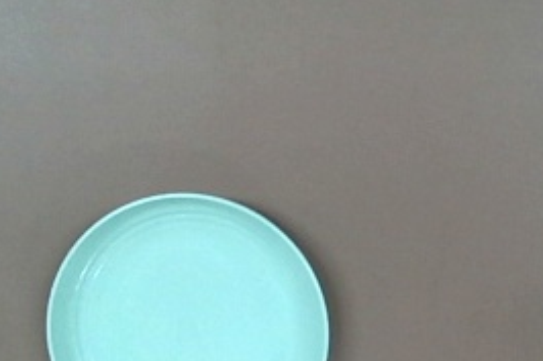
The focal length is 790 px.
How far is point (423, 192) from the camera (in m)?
0.558
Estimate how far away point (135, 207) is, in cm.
54.1
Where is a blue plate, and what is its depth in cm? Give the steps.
Location: (186, 306)
Edges: (47, 331), (327, 331)
Size in the image = 327 - 47 = 280 px
Physical size ~ 19.8 cm
Distance from the camera = focal length * physical size / size in the image = 790 * 19.8 / 280 = 55.9 cm
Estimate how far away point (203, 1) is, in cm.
54.1
